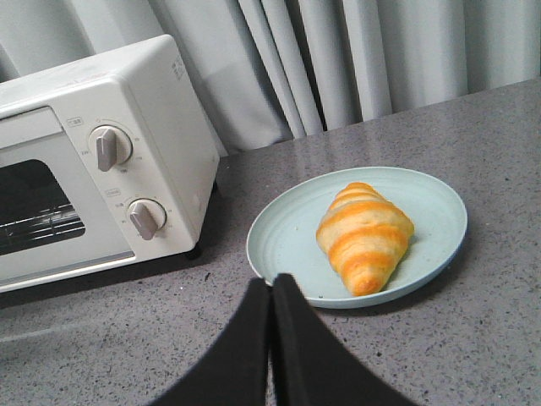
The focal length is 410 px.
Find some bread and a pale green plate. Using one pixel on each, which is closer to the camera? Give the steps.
Bread: pixel (363, 238), depth ≈ 33.5 cm
Pale green plate: pixel (283, 245), depth ≈ 42.1 cm
Depths: 33.5 < 42.1
Closer to the camera: bread
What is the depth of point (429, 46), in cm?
59.6
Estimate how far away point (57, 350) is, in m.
0.387
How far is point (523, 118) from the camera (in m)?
0.511
